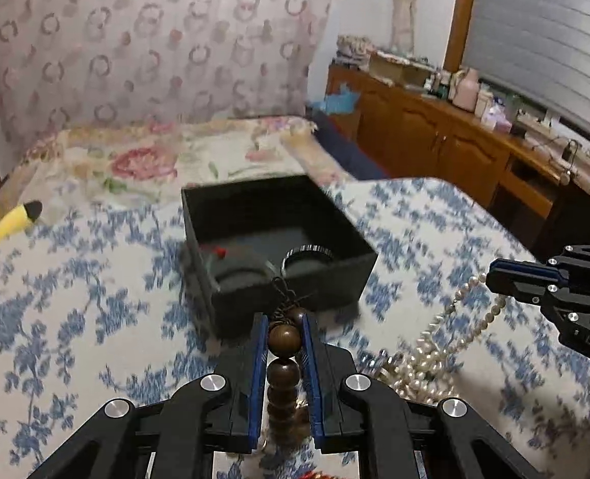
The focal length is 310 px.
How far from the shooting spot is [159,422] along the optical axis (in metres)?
0.065

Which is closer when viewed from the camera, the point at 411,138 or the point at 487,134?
the point at 487,134

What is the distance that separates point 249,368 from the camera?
0.087 meters

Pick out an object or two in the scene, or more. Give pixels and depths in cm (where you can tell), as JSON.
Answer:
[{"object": "pearl necklace", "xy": [422, 375]}, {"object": "bangle", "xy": [308, 254]}, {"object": "black jewelry box", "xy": [336, 287], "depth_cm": 23.6}]

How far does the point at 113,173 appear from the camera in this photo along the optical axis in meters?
0.927

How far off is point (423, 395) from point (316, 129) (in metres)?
1.352

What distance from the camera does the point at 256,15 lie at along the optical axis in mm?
1657

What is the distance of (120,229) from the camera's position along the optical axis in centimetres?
29.7

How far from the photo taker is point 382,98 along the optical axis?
1721 mm

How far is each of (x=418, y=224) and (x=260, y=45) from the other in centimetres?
195.3

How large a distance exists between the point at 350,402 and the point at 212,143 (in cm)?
123.3

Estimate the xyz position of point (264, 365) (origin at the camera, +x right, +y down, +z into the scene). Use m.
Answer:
(-0.009, 0.038, 0.090)

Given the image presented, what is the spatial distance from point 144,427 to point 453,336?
0.261m

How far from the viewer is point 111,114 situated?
1658mm

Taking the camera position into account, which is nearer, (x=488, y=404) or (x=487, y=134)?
(x=488, y=404)

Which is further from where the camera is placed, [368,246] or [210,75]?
[210,75]

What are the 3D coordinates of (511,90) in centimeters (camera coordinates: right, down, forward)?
(125.3, -86.2, 134.1)

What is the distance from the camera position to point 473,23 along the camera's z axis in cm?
139.4
